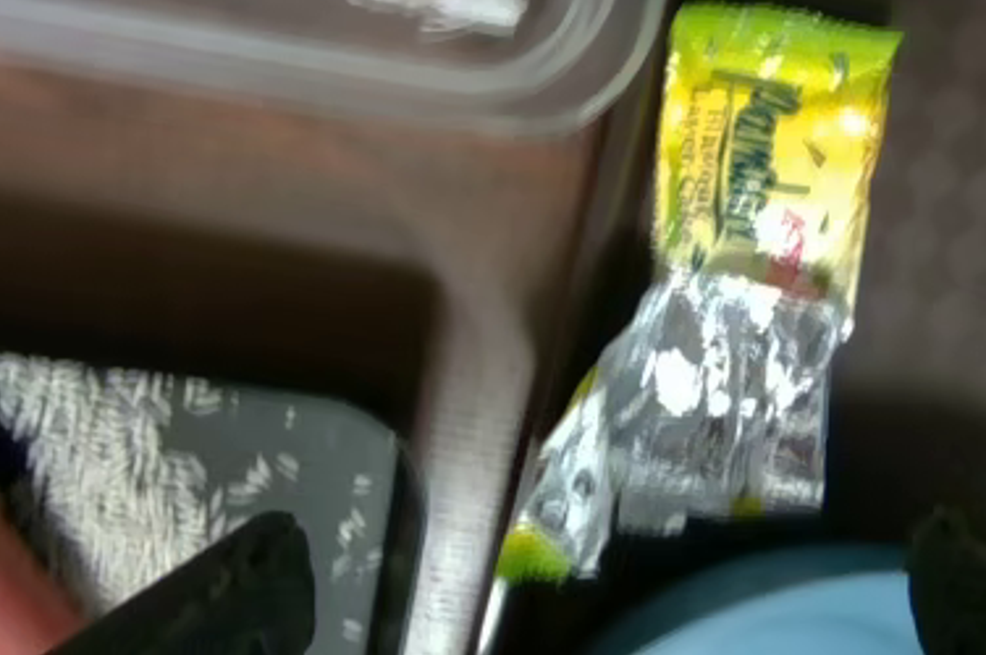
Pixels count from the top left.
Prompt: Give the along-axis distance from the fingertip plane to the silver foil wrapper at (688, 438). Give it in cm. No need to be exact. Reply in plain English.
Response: Moving straight along its axis, the tool tip reaches the level of the silver foil wrapper at (688, 438) after 10 centimetres.

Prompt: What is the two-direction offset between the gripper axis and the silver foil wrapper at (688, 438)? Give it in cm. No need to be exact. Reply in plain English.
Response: The in-plane displacement from the gripper axis to the silver foil wrapper at (688, 438) amounts to 2 centimetres right and 6 centimetres down.

